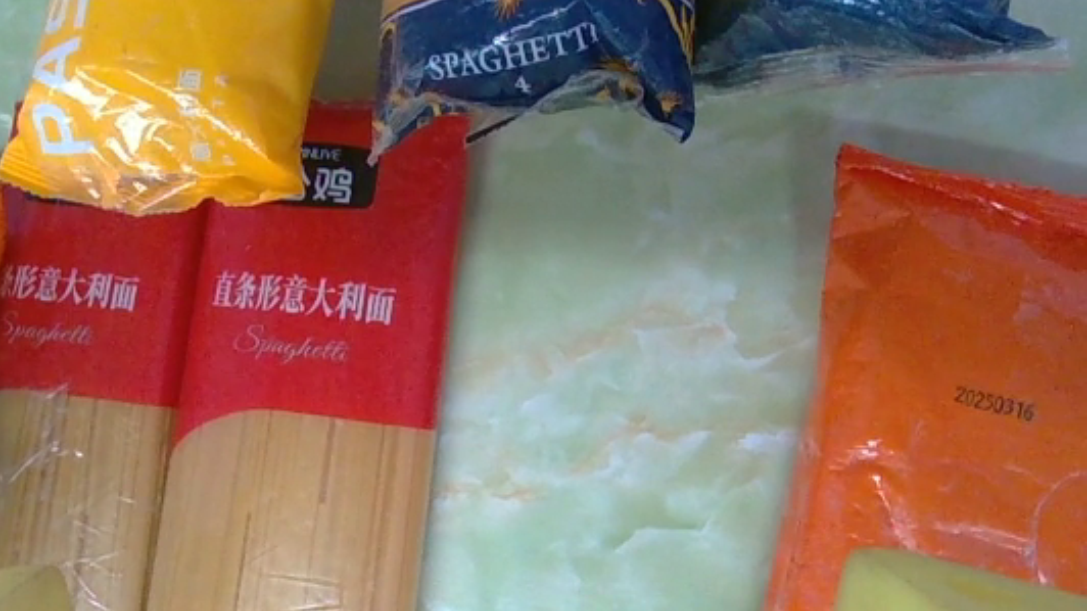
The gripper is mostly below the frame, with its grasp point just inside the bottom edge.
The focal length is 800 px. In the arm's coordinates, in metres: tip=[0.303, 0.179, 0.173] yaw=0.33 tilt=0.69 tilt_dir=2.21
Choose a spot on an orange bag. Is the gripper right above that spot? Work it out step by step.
Orange bag: pixel (955, 387)
Spot straight below the gripper: (580, 511)
Offset right in the image ≈ 0.095 m
Offset up in the image ≈ 0.031 m
Image right, in the arm's axes = (cos(yaw), sin(yaw)) = (cos(0.33), sin(0.33)) = (0.946, 0.324)
Image up, in the arm's axes = (-sin(yaw), cos(yaw)) = (-0.324, 0.946)
Move = offset right × image right + offset up × image up = 0.095 × (0.946, 0.324) + 0.031 × (-0.324, 0.946) = (0.080, 0.060) m
New position = tip + move = (0.303, 0.179) + (0.080, 0.060) = (0.383, 0.239) m
Length of the move = √(0.080² + 0.060²) = 0.100 m
Lined up (within 0.02 m)? 0.100 ≥ 0.02, so no
